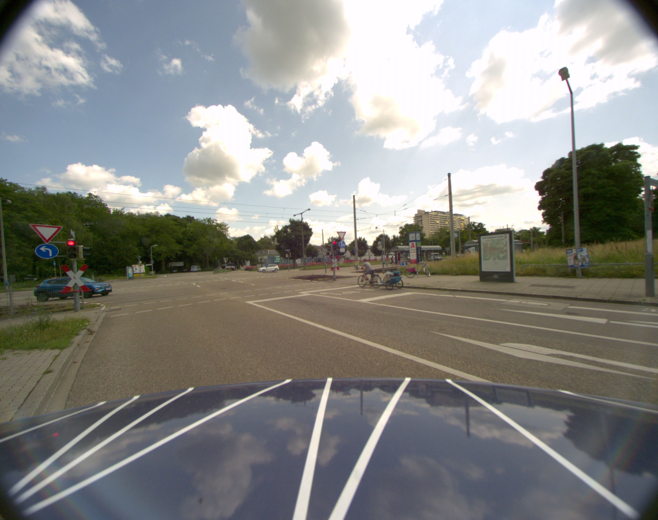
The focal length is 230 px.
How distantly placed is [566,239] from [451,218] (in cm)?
3837

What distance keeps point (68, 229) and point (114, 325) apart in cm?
5323

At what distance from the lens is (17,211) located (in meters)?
34.8

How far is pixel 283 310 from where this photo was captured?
7.94 meters

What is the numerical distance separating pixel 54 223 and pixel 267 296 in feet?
164

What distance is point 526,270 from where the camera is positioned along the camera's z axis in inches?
490

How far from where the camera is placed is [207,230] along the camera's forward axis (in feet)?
238

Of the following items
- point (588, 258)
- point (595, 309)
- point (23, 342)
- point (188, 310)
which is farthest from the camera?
point (588, 258)

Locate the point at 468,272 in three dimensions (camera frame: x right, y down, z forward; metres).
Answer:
(8.70, 0.64, 14.53)

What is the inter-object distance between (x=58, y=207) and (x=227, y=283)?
48.8 m

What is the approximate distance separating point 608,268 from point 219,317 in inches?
633

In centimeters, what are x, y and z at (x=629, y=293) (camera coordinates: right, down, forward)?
(979, 101, 758)

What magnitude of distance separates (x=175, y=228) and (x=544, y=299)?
277 feet

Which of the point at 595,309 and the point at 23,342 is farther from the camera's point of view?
the point at 595,309

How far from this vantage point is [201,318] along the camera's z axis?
25.2 feet

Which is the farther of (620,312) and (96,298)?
(96,298)

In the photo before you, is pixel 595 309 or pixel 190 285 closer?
pixel 595 309

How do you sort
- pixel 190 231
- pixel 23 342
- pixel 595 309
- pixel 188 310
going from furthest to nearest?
pixel 190 231 > pixel 188 310 > pixel 595 309 > pixel 23 342

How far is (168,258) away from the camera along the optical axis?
6877cm

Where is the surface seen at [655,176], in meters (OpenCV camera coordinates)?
(44.66, -11.82, 31.75)

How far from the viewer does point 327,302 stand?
9.27 meters

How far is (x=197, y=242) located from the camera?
236 ft

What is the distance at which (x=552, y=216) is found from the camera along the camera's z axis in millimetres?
44358
